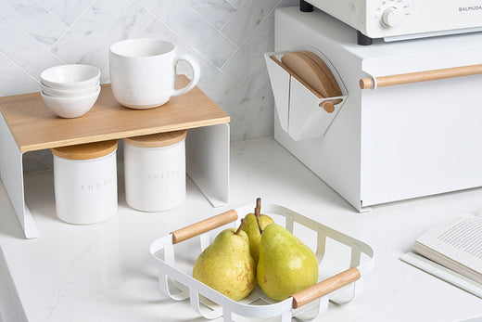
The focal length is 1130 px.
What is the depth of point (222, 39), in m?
1.90
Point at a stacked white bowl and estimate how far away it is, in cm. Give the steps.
Location: (70, 89)
Endpoints: (41, 94), (99, 83)
Span in pixels = sqrt((99 - 41)^2 + (94 - 83)^2) = 59 px
Physical span ≈ 8.6 cm
Depth = focal length * physical span / span in pixels = 1130 * 8.6 / 59 = 164.7 cm
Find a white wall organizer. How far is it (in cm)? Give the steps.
Location: (302, 99)
Endpoints: (272, 52), (323, 135)
Span in pixels = sqrt((323 - 272)^2 + (135 - 52)^2) = 97 px
Physical span ≈ 15.2 cm
Depth = focal length * physical span / span in pixels = 1130 * 15.2 / 97 = 177.1 cm
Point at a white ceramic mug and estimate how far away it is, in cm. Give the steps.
Location: (146, 72)
Endpoints: (110, 71), (199, 73)
Span in pixels = sqrt((199 - 110)^2 + (73 - 71)^2) = 89 px
Physical span ≈ 13.2 cm
Depth = focal length * physical span / span in pixels = 1130 * 13.2 / 89 = 167.6 cm
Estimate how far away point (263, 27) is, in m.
1.92
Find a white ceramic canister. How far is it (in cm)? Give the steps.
Location: (85, 182)
Endpoints: (82, 224), (89, 143)
Span in pixels = sqrt((89 - 82)^2 + (224 - 143)^2) = 81 px
Physical span ≈ 11.8 cm
Depth = focal length * physical span / span in pixels = 1130 * 11.8 / 81 = 164.6 cm
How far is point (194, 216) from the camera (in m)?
1.70
